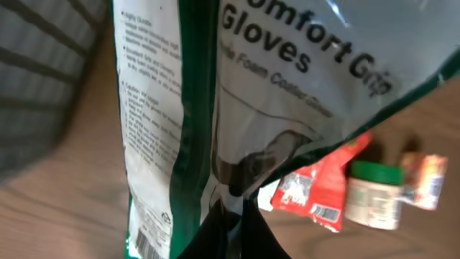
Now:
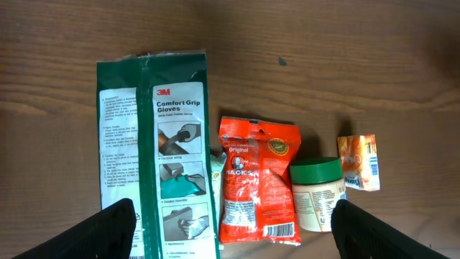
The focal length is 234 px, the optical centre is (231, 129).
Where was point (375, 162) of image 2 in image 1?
[438, 183]
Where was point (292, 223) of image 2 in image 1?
[338, 210]
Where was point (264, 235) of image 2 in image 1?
[311, 212]
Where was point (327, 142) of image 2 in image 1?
[390, 152]
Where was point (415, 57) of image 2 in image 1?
out of view
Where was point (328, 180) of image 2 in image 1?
[388, 182]
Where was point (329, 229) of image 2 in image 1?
[377, 226]
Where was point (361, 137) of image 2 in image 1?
[431, 156]
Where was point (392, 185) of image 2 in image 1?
[441, 215]
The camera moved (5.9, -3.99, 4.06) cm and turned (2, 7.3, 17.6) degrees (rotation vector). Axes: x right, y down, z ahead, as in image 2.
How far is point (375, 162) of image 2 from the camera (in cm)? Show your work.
Same point in image 1: (438, 183)
Lens distortion: small
With the camera's turn undone = (438, 183) rotated by (-2, -7.3, -17.6) degrees = (398, 131)
Parallax in y = 131 − 162 = -31 px
Pixels from centre = 131 − 129 = 2 px
Depth = (focal length × move down − pixels from centre × move ahead) / parallax = (234 × (-3.99) − 2 × 4.06) / (-31) = (-933.66 − 8.12) / (-31) = -941.78 / (-31) = 30.4 cm
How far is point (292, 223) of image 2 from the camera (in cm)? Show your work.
Same point in image 1: (338, 210)
Lens distortion: small
With the camera's turn undone = (338, 210) rotated by (-2, -7.3, -17.6) degrees = (324, 184)
Parallax in y = 184 − 223 = -39 px
Pixels from centre = 184 − 129 = 55 px
Depth = (focal length × move down − pixels from centre × move ahead) / parallax = (234 × (-3.99) − 55 × 4.06) / (-39) = (-933.66 − 223.3) / (-39) = -1156.96 / (-39) = 29.7 cm
